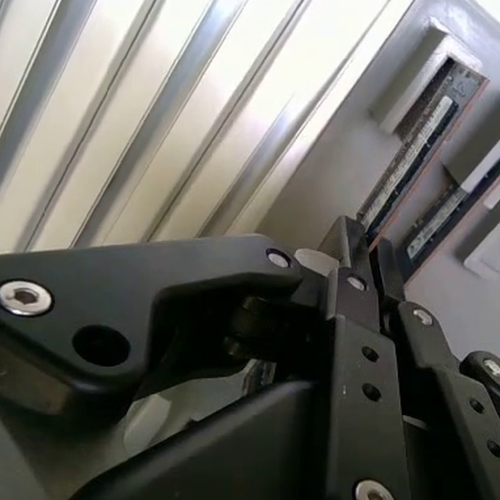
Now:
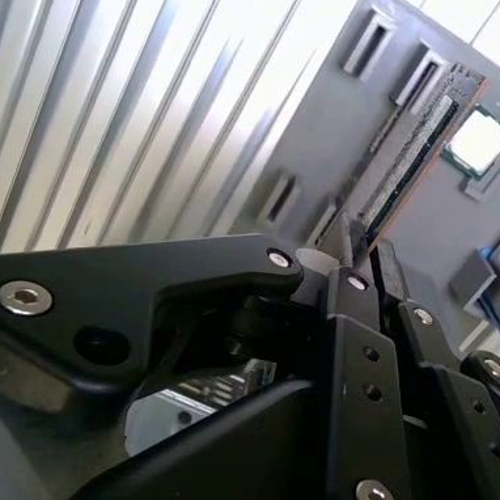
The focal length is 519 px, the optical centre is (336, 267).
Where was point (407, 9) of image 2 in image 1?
[490, 31]
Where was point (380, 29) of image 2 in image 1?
[448, 62]
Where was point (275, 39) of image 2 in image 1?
[264, 63]
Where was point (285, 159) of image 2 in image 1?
hidden
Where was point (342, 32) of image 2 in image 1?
[377, 59]
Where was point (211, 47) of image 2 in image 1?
[154, 68]
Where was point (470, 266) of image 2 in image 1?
out of view
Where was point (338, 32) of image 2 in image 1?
[370, 58]
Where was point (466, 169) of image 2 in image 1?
out of view
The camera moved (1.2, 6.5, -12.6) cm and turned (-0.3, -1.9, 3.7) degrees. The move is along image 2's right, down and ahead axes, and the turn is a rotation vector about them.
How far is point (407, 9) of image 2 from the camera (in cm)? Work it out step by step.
Same point in image 1: (490, 31)
Lens distortion: small
With the camera's turn undone = (490, 31) rotated by (0.3, 1.9, -3.7) degrees = (493, 15)
Shift in x = 493 − 407 = 86 px
Pixels from centre = 493 − 336 = 157 px
Depth = (focal length × move right − pixels from centre × move ahead) / shift = (519 × 1.2 − 157 × (-12.6)) / 86 = (622.8 − (-1978.2)) / 86 = 2601 / 86 = 30.2 cm
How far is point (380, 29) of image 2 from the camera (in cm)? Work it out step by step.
Same point in image 1: (448, 62)
Lens distortion: small
With the camera's turn undone = (448, 62) rotated by (0.3, 1.9, -3.7) degrees = (453, 50)
Shift in x = 453 − 380 = 73 px
Pixels from centre = 453 − 336 = 117 px
Depth = (focal length × move right − pixels from centre × move ahead) / shift = (519 × 1.2 − 117 × (-12.6)) / 73 = (622.8 − (-1474.2)) / 73 = 2097 / 73 = 28.7 cm
